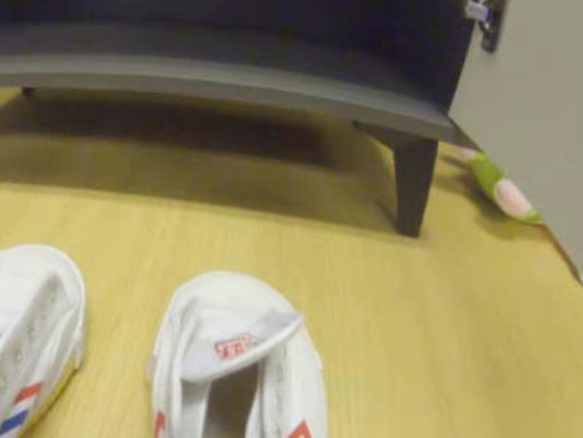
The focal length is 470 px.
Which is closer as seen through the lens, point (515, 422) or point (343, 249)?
point (515, 422)

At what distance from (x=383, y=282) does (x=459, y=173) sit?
306 mm

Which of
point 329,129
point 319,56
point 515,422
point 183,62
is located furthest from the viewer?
point 329,129

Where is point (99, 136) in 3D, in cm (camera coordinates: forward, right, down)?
(44.6, -19.4, -10.4)

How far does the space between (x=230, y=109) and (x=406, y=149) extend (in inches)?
10.87

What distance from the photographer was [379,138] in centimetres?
37.6

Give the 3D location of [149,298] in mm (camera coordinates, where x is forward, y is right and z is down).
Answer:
(272, -88, 56)

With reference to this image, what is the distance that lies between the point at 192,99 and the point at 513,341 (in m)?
0.481

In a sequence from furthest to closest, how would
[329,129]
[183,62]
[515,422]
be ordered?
[329,129]
[183,62]
[515,422]

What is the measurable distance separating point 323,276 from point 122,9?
0.428m

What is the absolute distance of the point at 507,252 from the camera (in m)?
0.441

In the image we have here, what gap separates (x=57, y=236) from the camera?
30.2 centimetres

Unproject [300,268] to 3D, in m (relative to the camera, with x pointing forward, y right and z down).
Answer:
(0.333, 0.007, 0.040)

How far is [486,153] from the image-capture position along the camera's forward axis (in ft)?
0.951

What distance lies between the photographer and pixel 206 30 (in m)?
0.443

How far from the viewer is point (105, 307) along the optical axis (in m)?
0.256

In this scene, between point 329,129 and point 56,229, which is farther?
point 329,129

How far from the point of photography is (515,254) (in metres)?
0.445

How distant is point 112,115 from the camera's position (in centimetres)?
49.6

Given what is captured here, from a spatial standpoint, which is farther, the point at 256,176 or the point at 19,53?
the point at 256,176

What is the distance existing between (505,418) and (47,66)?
0.420m

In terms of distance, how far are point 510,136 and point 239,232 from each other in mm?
217

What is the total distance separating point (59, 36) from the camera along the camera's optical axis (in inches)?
14.58
